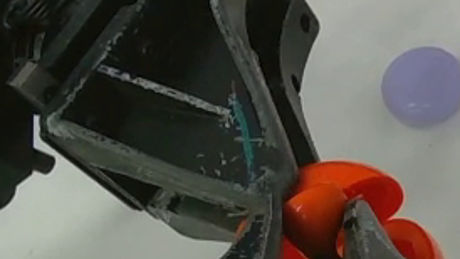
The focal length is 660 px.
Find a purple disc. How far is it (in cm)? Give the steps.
Pixel: (427, 81)
Opposite edges: (394, 116), (454, 57)
Apparent size = √((454 - 394)² + (116 - 57)²) = 84 px
Real size ≈ 4.9 cm
Depth = focal length × real size / apparent size = 660 × 4.9 / 84 = 38.5 cm
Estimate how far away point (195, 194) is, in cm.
17.4
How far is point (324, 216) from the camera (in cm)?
15.0
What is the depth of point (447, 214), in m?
0.352
